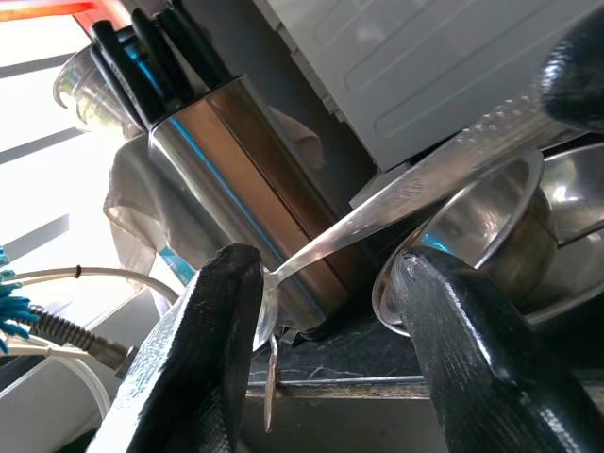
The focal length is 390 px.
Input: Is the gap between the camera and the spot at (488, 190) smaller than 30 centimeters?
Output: yep
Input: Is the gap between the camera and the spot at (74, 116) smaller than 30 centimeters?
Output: nope
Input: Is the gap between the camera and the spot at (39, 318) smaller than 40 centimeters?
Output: yep
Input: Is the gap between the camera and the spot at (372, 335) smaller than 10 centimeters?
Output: nope
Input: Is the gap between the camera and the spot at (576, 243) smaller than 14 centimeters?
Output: nope
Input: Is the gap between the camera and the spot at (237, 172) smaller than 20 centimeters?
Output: nope
